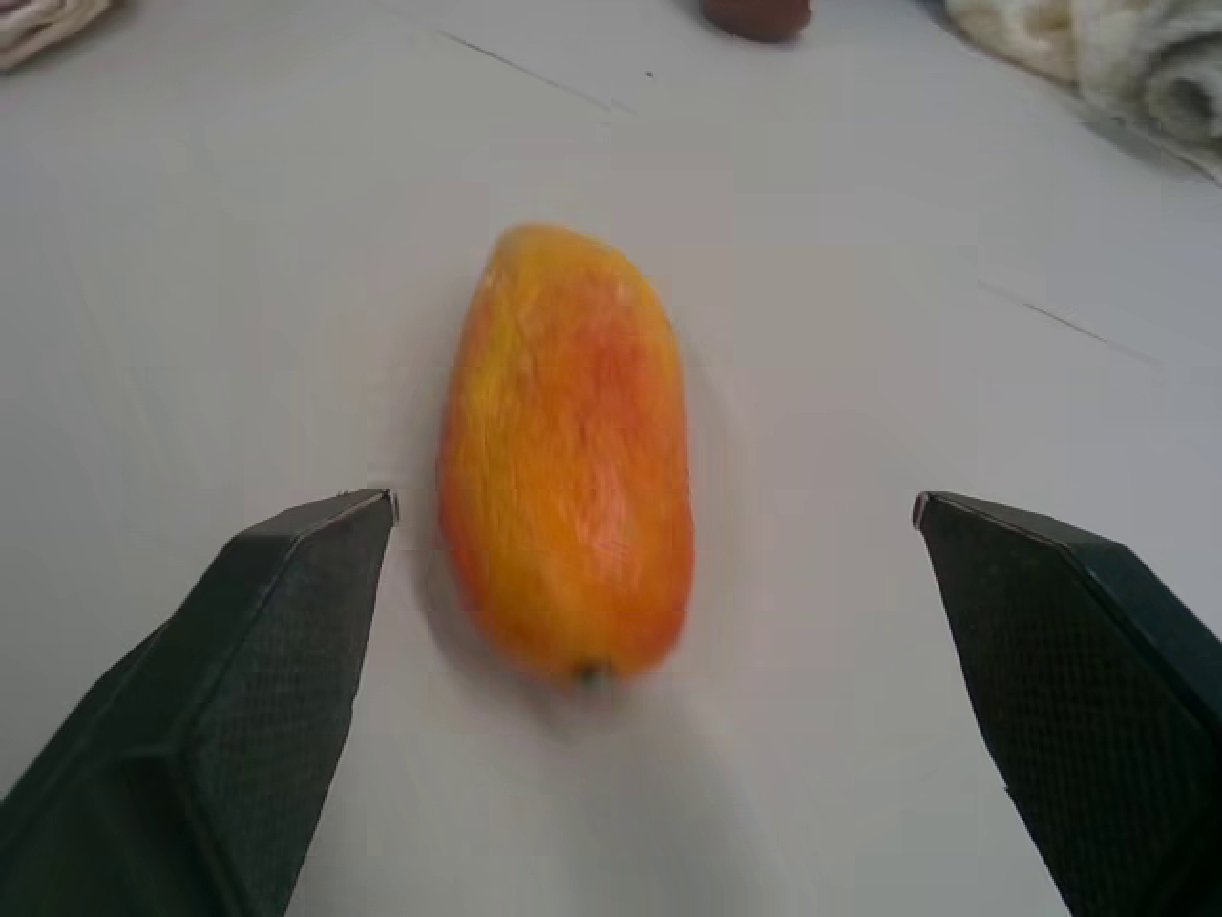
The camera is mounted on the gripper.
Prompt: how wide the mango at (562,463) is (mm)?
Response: 50mm.

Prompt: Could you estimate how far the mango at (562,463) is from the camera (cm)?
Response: 14cm.

